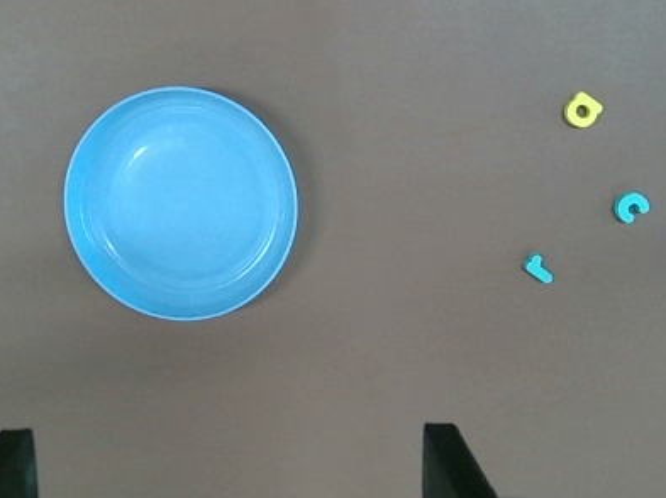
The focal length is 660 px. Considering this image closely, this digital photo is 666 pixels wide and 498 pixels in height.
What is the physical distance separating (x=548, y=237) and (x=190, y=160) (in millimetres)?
311

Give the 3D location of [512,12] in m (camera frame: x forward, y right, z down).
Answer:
(0.531, 0.145, -0.192)

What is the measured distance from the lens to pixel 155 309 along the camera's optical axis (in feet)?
1.847

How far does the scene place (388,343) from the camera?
597 mm

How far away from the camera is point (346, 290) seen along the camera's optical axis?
1.918 feet

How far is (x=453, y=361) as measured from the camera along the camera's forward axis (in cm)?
60.2

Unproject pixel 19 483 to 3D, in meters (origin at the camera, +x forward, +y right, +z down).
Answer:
(0.140, -0.068, 0.051)

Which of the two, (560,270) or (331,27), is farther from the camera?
(560,270)

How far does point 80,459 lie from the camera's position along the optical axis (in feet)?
2.034

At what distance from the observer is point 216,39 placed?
531mm

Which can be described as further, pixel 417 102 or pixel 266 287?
pixel 266 287

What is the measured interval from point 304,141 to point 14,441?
43.6cm

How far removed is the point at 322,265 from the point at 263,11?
22.2 centimetres

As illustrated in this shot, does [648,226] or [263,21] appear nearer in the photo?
[263,21]

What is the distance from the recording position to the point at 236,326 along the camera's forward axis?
1.938 feet

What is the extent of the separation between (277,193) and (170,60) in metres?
0.145

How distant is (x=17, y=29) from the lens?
20.64 inches

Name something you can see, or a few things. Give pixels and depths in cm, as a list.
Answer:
- blue plate [180, 204]: 55.7 cm
